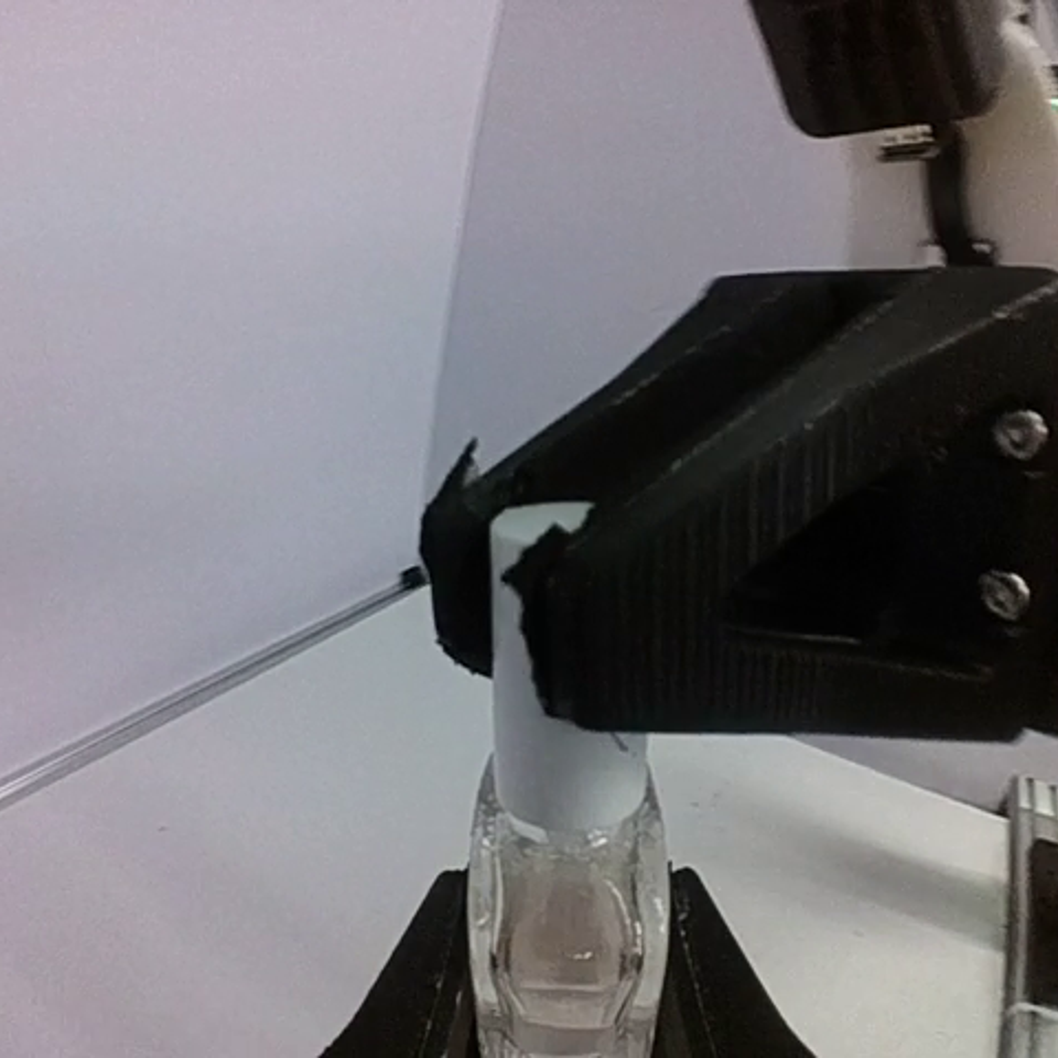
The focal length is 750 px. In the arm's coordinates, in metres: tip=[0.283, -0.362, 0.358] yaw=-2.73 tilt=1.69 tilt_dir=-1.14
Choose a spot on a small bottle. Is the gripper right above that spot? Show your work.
Small bottle: pixel (571, 887)
Going straight down, the gripper lands at: (576, 895)
Error right in the picture ≈ -0.003 m
Error up in the picture ≈ -0.014 m
Picture right, in the arm's axes = (cos(yaw), sin(yaw)) = (cos(-2.73), sin(-2.73)) = (-0.916, -0.400)
Picture up, in the arm's axes = (-sin(yaw), cos(yaw)) = (0.400, -0.916)
Move = error right × picture right + error up × picture up = -0.003 × (-0.916, -0.400) + (-0.014) × (0.400, -0.916) = (-0.003, 0.014) m
Target = tip + move = (0.283, -0.362) + (-0.003, 0.014) = (0.280, -0.348) m
Length of the move = √((-0.003)² + 0.014²) = 0.014 m
Lined up (within 0.02 m)? 0.014 < 0.02, so yes
